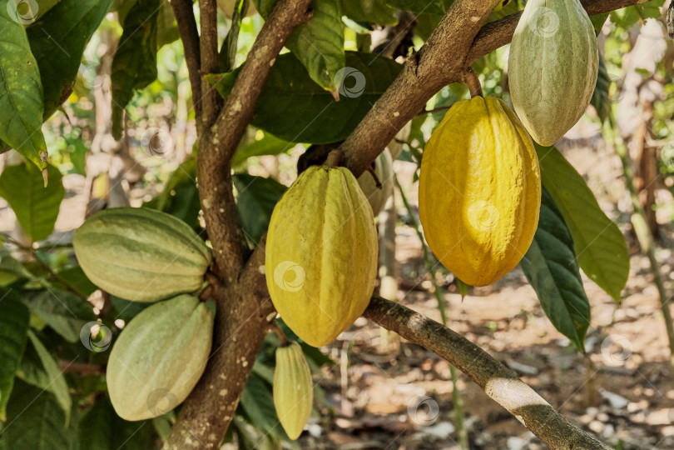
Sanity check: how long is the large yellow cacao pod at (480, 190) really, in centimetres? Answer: Around 16.7 centimetres
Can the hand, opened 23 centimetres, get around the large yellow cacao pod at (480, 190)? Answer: Yes
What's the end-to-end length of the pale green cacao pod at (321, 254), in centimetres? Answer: Around 16.7 centimetres
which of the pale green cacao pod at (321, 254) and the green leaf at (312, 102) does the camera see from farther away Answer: The green leaf
